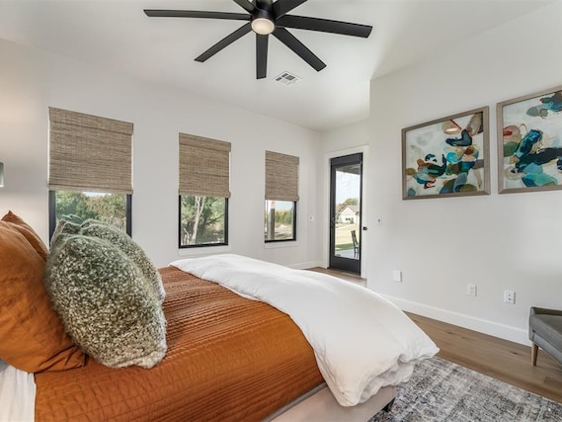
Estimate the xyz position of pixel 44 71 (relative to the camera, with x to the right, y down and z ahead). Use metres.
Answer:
(-2.37, -1.40, 2.82)

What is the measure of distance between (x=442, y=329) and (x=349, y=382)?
2087mm

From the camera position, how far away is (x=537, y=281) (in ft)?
7.38

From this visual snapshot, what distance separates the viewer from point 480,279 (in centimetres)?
259

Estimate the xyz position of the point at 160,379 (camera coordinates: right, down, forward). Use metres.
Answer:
(-0.35, 0.49, 0.82)

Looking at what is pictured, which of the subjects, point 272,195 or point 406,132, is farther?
point 272,195

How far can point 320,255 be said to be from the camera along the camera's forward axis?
546 cm

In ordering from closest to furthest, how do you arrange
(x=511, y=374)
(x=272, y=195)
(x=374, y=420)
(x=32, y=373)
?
(x=32, y=373) < (x=374, y=420) < (x=511, y=374) < (x=272, y=195)

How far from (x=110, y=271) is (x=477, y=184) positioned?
9.73 feet

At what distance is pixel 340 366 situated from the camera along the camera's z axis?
1.07m

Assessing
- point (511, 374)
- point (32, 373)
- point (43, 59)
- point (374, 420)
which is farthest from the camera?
point (43, 59)

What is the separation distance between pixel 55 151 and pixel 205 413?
315cm

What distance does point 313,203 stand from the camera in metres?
5.45

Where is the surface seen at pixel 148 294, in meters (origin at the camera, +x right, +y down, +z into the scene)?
(-0.45, 0.28, 0.94)

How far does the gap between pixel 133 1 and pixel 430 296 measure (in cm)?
380

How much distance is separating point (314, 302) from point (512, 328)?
2.23 meters

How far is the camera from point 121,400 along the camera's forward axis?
749 millimetres

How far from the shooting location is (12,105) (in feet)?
8.80

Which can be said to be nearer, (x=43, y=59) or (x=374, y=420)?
(x=374, y=420)

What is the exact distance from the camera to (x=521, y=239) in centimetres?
235

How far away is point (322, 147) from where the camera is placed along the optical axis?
5.49 m

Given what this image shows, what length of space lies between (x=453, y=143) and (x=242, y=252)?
10.2 ft

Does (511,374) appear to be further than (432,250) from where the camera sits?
No
